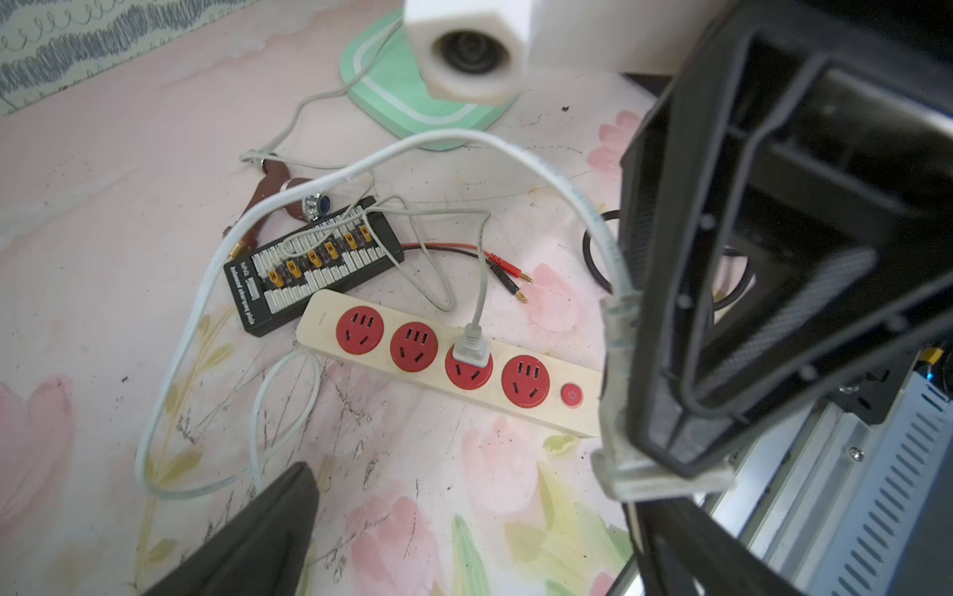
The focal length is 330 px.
Input: left/right distance from the fingertips to the power strip
Give it in millimetres.
Output: Right 62mm
Input: How far are the tips of the gripper jaws from the white plug at (471, 348)? Give it in millimetres.
Output: Around 147mm
Input: How far does the camera sit from the power strip? Give it in millimetres.
Output: Around 256mm
